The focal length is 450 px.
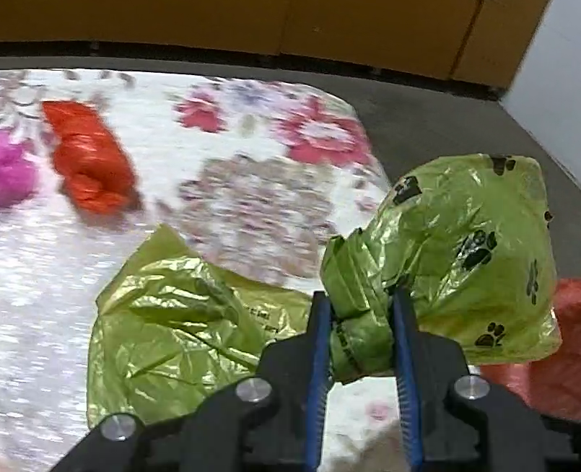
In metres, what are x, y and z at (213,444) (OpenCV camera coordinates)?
(-0.014, 0.034, 0.067)

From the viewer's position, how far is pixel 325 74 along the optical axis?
5.786 ft

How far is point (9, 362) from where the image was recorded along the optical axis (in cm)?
21.2

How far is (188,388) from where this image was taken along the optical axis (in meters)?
0.121

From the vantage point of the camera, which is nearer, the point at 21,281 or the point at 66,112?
the point at 21,281

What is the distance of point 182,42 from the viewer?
155.0 centimetres

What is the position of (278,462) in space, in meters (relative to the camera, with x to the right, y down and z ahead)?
(-0.003, 0.037, 0.066)

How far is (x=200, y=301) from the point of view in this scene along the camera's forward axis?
135mm

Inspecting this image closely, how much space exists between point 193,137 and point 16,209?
0.175 meters

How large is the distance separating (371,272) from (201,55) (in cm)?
172.2

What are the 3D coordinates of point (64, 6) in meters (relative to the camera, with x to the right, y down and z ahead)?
(-0.881, -0.810, 1.337)

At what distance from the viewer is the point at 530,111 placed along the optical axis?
180.9 cm

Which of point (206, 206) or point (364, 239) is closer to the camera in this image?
point (364, 239)

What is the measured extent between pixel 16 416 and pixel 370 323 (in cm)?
20.4

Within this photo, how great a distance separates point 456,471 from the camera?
0.064m

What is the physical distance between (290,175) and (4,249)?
0.244 metres

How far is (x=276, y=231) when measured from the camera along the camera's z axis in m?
0.332

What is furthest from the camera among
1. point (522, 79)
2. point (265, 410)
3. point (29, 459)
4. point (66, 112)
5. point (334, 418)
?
point (522, 79)

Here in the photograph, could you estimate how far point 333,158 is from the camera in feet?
1.363

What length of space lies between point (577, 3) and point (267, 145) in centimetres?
186.1

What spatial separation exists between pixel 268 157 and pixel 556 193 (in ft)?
4.935

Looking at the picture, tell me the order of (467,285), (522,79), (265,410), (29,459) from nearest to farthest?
(265,410) → (467,285) → (29,459) → (522,79)

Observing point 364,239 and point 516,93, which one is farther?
point 516,93
